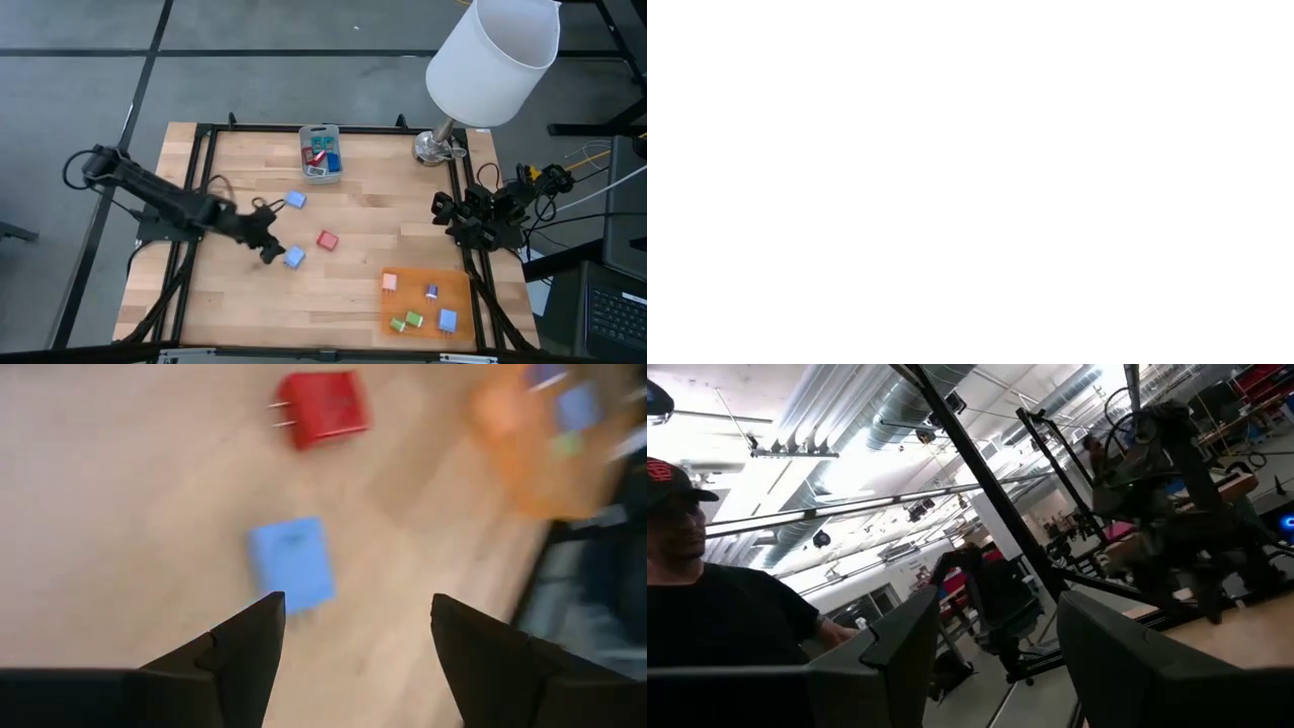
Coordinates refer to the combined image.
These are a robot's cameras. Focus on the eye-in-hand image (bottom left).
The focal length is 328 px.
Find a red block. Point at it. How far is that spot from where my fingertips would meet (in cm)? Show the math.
Where the fingertips would meet: pixel (356, 607), depth ≈ 11.0 cm
Red block: pixel (324, 407), depth ≈ 23.4 cm
Forward = object depth - fingertip depth = 23.4 - 11.0 = 12.4 cm
Right of the fingertips ≈ -1.2 cm
Down from the fingertips ≈ -12.1 cm
Distance = √(forward² + right² + down²) = √(12.4² + (-1.2)² + (-12.1)²) = 17.4 cm
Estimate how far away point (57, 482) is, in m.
0.167
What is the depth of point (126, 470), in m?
0.186
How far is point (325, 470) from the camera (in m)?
0.266
